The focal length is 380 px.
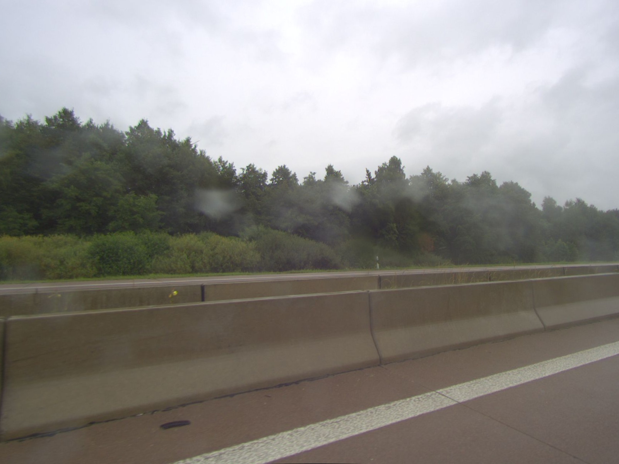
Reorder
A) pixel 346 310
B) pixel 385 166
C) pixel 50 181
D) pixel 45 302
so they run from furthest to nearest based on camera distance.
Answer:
pixel 385 166 > pixel 50 181 > pixel 45 302 > pixel 346 310

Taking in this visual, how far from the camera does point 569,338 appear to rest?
5434 mm

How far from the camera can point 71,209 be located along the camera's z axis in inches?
1422

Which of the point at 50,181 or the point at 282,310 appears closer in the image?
the point at 282,310

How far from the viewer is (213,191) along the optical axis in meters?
50.0

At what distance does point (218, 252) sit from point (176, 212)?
2311 centimetres

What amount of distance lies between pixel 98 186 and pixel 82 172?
1876mm

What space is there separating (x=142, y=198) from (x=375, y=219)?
104ft

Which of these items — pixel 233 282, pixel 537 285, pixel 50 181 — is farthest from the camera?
pixel 50 181

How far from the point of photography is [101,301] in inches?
203

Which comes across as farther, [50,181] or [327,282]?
[50,181]

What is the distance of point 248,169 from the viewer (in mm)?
56428

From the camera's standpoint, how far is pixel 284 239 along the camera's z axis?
29.9 metres

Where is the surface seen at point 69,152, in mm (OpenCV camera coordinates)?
(-24126, -7646, 38877)

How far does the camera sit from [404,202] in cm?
6297

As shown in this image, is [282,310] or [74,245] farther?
[74,245]

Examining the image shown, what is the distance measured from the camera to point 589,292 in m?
7.29

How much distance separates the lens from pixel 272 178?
60.1 meters

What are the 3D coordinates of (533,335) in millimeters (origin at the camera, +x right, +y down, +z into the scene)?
(3442, 1523, 5757)

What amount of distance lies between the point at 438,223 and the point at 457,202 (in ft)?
21.8

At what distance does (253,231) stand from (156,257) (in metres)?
8.49

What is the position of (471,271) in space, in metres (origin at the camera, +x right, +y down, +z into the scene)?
(3.77, 0.88, 8.79)

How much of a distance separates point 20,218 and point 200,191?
19.6 meters
